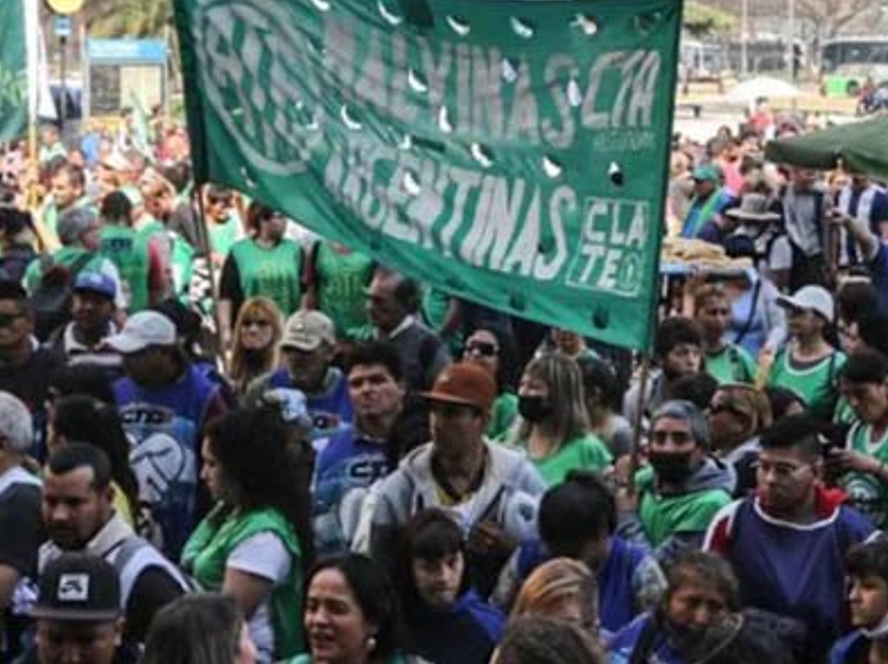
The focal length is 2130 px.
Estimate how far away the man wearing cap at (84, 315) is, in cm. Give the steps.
Edge pixels: (104, 258), (71, 361)
Physical span ≈ 41.1 cm
Span in pixels = sqrt((104 - 71)^2 + (361 - 258)^2) = 108 px
Distance from the camera = focal length * physical span / span in pixels = 2130 * 41.1 / 108 = 810.6 cm
